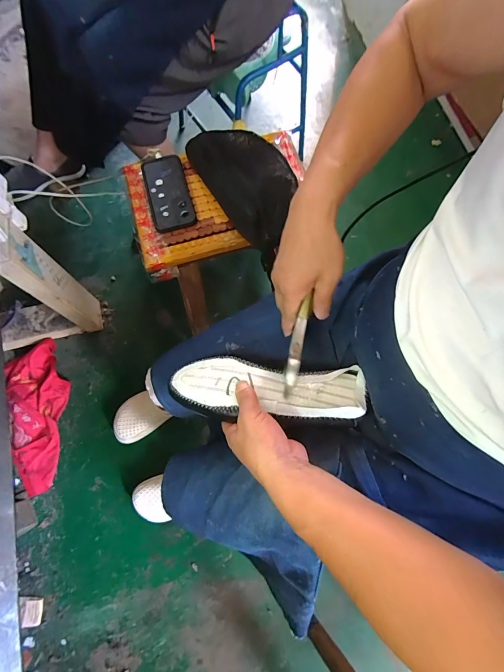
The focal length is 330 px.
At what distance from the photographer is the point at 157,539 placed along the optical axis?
866 mm

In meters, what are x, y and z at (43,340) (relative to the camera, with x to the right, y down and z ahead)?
(-0.627, 0.014, 0.978)

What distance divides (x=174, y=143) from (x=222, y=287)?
766 millimetres

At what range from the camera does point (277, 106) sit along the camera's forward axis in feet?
4.333

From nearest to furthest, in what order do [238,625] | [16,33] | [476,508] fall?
[476,508] → [238,625] → [16,33]

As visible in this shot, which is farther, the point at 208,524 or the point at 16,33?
the point at 16,33

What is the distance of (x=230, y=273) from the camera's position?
1.144 meters

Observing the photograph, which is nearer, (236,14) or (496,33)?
(496,33)

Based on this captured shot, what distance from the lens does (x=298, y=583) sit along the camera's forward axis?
40.3cm

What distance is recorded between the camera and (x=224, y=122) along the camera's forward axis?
4.980ft

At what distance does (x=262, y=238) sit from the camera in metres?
0.584

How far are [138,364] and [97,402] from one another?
160mm

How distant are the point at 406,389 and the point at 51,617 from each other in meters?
1.054

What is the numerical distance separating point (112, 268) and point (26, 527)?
79.4 cm

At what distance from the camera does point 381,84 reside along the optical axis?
0.321 m

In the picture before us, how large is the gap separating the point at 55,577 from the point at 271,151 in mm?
1145

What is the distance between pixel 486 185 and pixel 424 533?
286 mm

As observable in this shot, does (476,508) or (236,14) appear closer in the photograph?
(476,508)

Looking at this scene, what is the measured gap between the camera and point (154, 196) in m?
0.625

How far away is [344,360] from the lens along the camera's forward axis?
437 mm

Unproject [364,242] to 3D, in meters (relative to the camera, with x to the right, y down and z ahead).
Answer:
(0.279, -0.231, 0.805)

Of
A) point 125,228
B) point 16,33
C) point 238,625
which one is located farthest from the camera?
point 16,33

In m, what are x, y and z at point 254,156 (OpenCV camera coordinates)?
(0.005, -0.343, 0.622)
